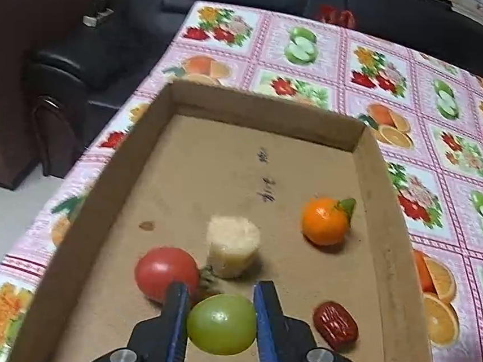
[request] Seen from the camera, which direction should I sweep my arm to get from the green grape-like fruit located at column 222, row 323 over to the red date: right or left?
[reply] Right
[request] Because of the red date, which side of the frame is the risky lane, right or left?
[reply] Right
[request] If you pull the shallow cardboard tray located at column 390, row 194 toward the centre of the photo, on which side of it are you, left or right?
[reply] Left
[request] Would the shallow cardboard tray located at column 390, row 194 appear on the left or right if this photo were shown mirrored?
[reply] Left
